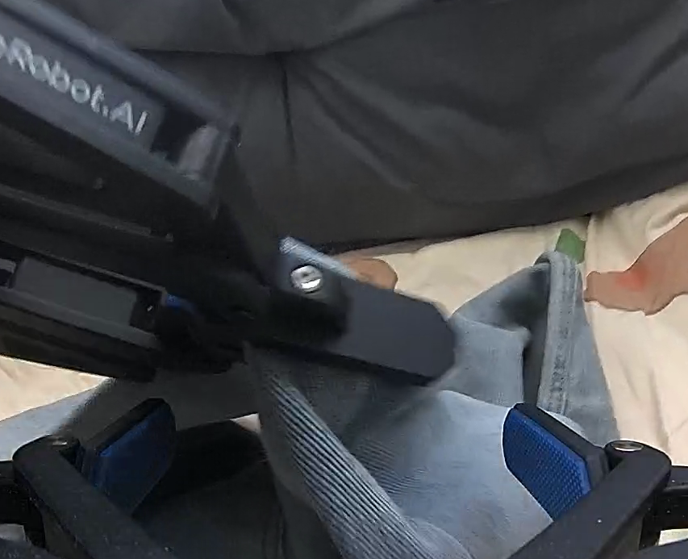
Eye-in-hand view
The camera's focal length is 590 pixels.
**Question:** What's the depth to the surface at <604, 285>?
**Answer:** Around 47.7 cm.

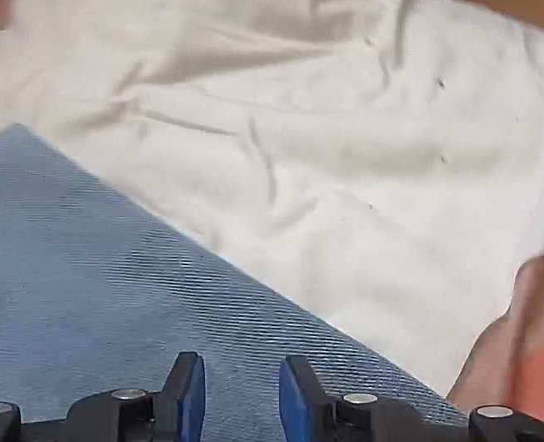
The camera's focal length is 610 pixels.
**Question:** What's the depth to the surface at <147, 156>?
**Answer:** Around 31.1 cm.

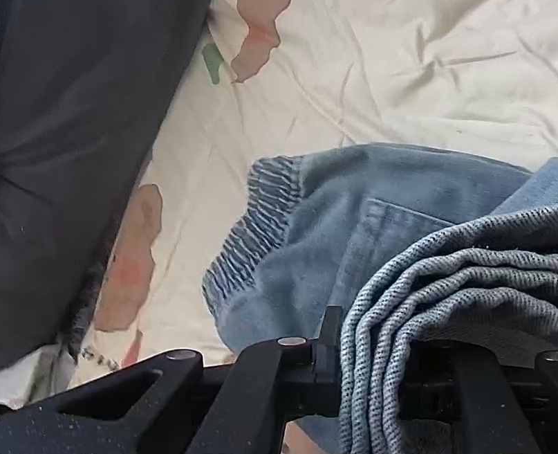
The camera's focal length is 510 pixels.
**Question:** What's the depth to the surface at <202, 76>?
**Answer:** Around 58.9 cm.

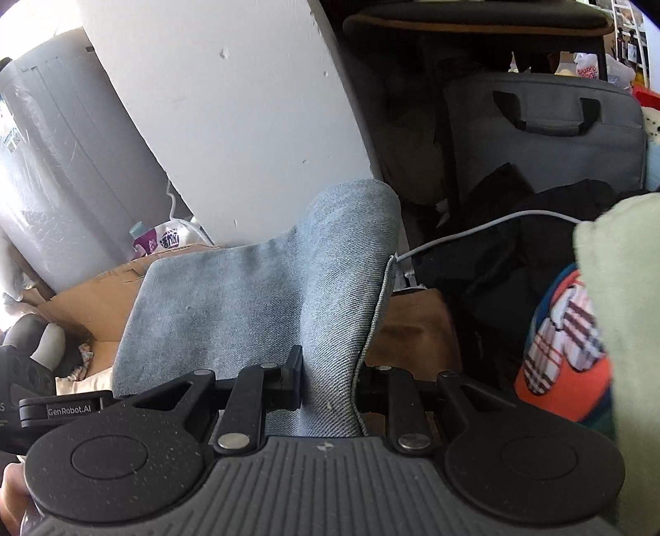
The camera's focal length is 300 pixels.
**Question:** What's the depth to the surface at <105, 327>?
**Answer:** Around 70.6 cm.

